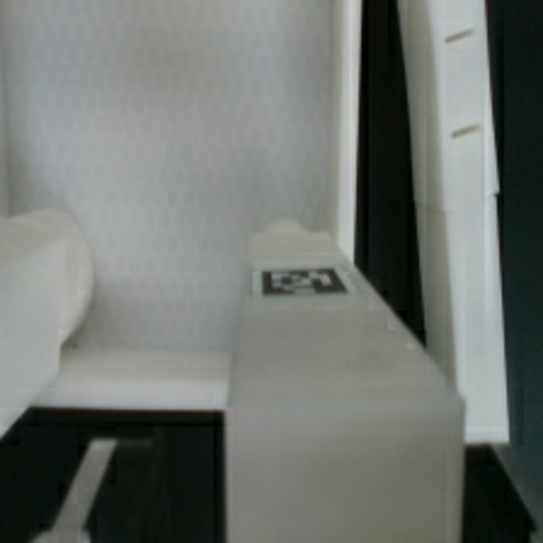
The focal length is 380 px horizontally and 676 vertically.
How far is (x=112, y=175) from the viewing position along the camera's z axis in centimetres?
17.0

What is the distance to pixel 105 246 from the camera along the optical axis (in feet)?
0.567

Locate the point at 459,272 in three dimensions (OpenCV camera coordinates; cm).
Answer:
(7.2, 0.1, 15.1)

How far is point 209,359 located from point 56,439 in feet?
0.250

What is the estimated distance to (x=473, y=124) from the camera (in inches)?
5.72

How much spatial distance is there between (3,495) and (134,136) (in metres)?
0.116

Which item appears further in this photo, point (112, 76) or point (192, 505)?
point (192, 505)

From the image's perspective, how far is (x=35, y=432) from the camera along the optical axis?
0.180 metres

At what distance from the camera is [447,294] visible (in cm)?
15.5

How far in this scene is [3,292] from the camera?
0.127m

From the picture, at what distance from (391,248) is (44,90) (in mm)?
159

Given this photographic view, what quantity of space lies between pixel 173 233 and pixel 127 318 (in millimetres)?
31

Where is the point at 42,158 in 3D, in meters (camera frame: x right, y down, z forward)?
(-0.102, -0.027, 0.168)

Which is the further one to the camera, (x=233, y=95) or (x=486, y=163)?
(x=233, y=95)

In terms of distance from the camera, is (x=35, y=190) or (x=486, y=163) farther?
(x=35, y=190)

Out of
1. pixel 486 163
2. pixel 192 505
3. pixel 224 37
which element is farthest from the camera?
pixel 192 505

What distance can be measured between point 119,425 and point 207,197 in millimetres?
71

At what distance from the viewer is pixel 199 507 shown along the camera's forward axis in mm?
187

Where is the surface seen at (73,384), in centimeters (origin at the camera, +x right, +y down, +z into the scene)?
(-8.3, 2.7, 15.9)

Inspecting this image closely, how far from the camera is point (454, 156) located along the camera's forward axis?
147mm

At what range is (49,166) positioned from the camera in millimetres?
169

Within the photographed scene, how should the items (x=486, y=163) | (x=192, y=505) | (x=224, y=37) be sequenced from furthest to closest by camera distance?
(x=192, y=505) → (x=224, y=37) → (x=486, y=163)

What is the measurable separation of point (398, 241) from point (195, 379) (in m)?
0.099
